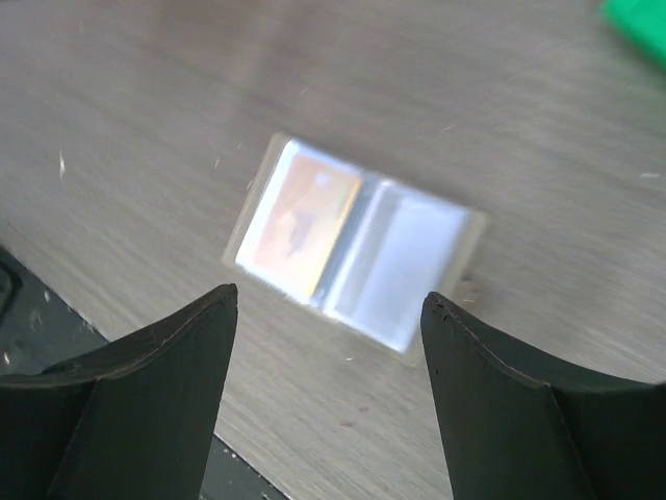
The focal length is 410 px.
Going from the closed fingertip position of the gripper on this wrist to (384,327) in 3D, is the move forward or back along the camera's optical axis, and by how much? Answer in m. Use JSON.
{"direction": "forward", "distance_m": 0.109}

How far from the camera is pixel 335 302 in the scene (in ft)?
0.883

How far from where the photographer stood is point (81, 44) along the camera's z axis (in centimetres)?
36.7

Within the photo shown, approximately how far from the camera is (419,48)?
265 millimetres

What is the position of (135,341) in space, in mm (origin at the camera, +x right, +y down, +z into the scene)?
(-46, 21, 93)

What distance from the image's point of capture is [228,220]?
0.306 m

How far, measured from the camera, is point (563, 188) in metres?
0.232

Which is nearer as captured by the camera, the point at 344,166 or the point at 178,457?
the point at 178,457

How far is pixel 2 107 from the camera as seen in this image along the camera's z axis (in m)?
0.398

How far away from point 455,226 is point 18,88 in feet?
1.416

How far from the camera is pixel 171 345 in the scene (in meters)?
0.092

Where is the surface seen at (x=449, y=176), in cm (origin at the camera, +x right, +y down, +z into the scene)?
(7.1, -4.6, 25.4)

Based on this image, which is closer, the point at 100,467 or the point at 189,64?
the point at 100,467

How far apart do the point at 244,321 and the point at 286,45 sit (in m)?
0.204

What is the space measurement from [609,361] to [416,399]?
109 mm

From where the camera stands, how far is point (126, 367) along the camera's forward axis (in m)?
0.076

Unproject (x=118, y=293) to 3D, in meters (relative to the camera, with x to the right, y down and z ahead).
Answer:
(-0.181, 0.036, 0.338)

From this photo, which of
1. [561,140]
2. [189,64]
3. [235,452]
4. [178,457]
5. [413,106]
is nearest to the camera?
[178,457]

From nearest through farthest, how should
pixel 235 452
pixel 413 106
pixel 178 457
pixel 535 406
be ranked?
pixel 535 406
pixel 178 457
pixel 413 106
pixel 235 452

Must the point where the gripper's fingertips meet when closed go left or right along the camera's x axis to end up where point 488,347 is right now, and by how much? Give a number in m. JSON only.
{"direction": "right", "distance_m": 0.037}

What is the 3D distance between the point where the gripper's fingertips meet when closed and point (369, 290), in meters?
0.116

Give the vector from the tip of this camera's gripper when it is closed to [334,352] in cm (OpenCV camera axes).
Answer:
(0.3, 5.1, 12.3)

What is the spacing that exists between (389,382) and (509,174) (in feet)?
0.485

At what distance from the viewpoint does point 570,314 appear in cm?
22.7

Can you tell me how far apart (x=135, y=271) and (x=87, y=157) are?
0.116 metres

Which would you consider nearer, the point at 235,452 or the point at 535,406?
the point at 535,406

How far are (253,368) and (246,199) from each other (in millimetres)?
123
